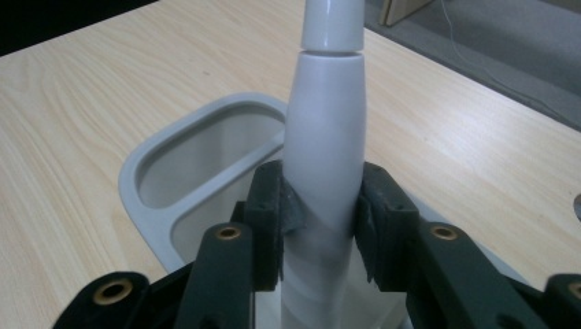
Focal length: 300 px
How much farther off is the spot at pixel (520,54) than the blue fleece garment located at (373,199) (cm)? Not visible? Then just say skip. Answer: skip
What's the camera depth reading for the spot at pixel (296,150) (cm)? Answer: 8.6
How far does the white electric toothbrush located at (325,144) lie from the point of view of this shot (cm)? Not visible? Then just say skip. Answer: 8.2
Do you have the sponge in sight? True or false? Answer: False
